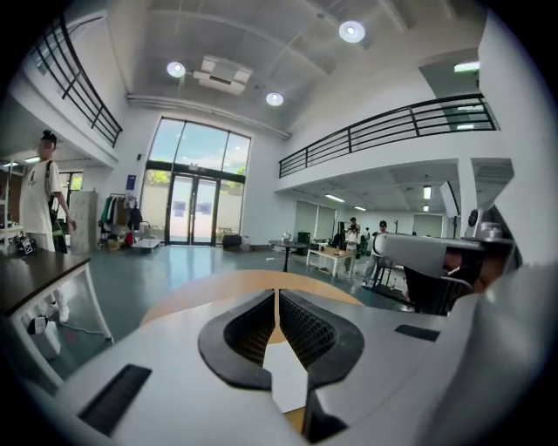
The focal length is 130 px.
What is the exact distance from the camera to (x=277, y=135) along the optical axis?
4.476 meters

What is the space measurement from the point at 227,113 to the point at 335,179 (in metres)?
3.934

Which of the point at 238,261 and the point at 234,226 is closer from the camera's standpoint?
the point at 238,261

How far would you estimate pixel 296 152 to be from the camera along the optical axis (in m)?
4.165

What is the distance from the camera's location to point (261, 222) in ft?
15.550

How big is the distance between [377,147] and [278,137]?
392.6 cm

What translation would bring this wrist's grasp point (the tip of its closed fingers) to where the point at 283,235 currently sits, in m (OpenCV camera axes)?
(0.116, 0.143, 2.562)

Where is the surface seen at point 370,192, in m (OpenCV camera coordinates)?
(3.002, -1.109, 3.705)

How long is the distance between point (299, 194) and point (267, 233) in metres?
2.218

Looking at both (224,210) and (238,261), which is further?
(224,210)

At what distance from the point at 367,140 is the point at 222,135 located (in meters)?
4.385

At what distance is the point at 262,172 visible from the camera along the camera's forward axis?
4572mm

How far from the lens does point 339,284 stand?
2.420 meters

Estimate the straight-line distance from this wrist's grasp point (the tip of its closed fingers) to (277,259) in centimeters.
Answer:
378.0

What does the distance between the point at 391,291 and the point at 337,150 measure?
3.258 meters

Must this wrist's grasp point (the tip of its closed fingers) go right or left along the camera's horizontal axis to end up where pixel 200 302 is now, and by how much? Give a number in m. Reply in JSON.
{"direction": "left", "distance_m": 0.339}

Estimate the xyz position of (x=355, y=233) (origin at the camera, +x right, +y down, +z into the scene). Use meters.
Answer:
(2.232, 0.201, 3.473)

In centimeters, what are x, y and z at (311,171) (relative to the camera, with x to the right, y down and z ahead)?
(90.9, -147.4, 331.8)

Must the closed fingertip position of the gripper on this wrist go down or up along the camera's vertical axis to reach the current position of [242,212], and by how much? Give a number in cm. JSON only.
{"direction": "up", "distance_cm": 52.8}

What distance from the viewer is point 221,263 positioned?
2.885 meters

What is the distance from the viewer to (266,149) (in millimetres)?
4523

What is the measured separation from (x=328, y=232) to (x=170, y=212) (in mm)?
7039

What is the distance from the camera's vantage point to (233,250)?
4.049 metres

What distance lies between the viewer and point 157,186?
10.048 ft

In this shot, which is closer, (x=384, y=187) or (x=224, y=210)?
(x=384, y=187)
